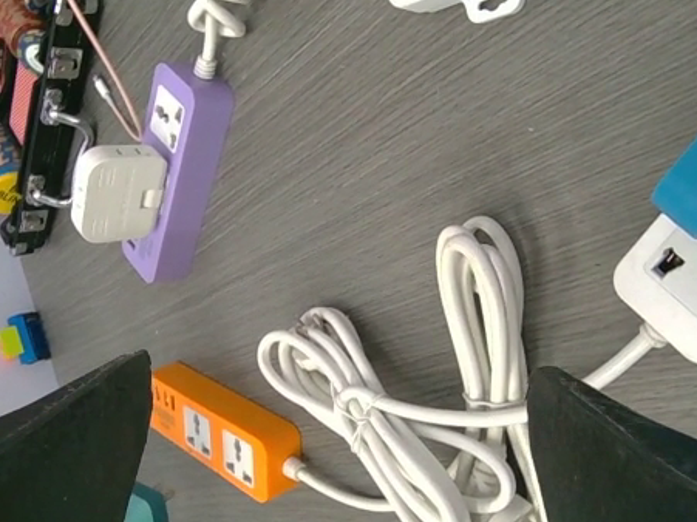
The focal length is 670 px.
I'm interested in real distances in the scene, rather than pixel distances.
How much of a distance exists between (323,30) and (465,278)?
0.165m

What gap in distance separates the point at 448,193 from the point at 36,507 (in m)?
0.264

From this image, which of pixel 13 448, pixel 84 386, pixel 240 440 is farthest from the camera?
pixel 240 440

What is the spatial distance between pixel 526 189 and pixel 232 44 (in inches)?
8.87

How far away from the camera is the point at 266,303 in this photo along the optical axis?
0.452 metres

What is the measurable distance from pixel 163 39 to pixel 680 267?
1.280ft

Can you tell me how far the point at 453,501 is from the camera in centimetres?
28.3

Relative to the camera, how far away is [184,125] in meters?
0.430

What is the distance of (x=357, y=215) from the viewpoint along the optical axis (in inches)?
14.83

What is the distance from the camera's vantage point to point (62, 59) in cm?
53.6

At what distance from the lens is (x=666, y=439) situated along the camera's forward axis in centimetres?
9.9

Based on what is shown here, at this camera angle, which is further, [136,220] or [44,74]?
[44,74]

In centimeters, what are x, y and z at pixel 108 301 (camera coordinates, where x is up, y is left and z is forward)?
(-3.9, 22.4, 62.3)

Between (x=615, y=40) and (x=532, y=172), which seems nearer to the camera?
(x=615, y=40)

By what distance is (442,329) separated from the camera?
0.347 m

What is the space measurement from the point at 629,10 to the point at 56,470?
25.3 cm

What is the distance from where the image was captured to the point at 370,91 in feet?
1.168

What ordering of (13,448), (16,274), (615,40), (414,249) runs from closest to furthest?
(13,448), (615,40), (414,249), (16,274)

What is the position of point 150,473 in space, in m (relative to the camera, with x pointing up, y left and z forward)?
(-0.204, 0.190, 0.629)

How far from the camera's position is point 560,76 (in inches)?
11.09

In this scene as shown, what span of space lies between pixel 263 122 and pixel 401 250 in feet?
0.428

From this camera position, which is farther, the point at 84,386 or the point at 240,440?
the point at 240,440

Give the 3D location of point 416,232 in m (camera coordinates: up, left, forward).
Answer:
(0.014, -0.035, 0.350)
